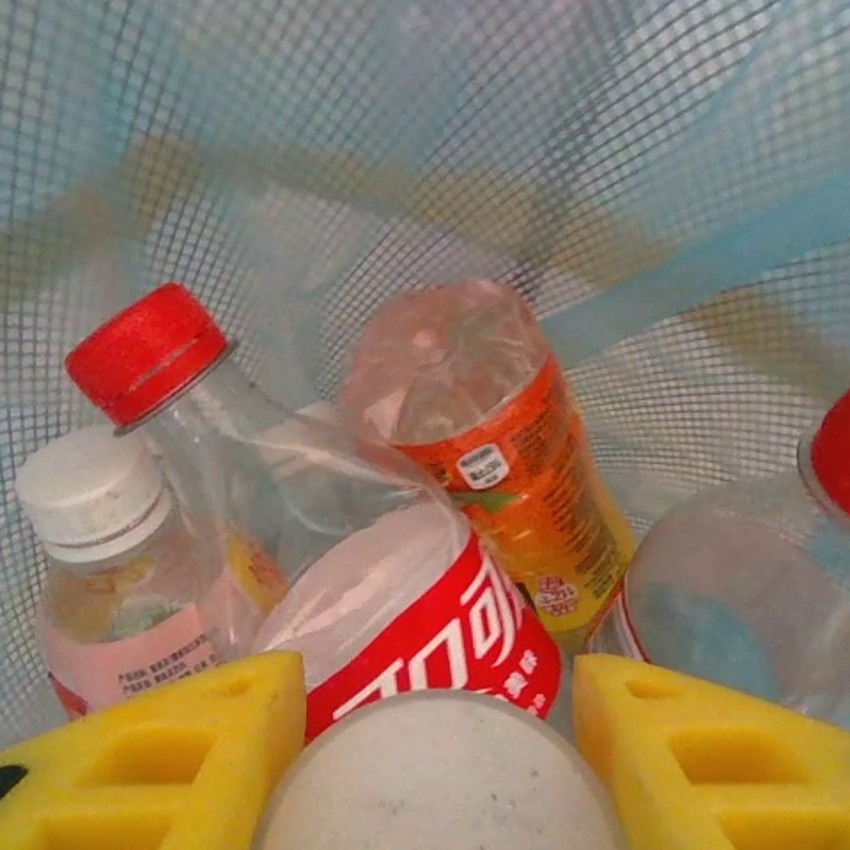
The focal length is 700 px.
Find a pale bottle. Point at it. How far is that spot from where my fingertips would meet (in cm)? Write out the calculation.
Where the fingertips would meet: pixel (440, 690), depth ≈ 9.3 cm
Pale bottle: pixel (441, 795), depth ≈ 7.1 cm
Ahead = object depth − fingertip depth = 7.1 − 9.3 = -2.2 cm
Right of the fingertips ≈ 0.0 cm
Down from the fingertips ≈ 0.3 cm
Distance = √(ahead² + right² + down²) = √((-2.2)² + 0.0² + 0.3²) = 2.2 cm
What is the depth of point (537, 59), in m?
0.139
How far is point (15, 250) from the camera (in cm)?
15.9
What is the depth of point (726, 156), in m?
0.135
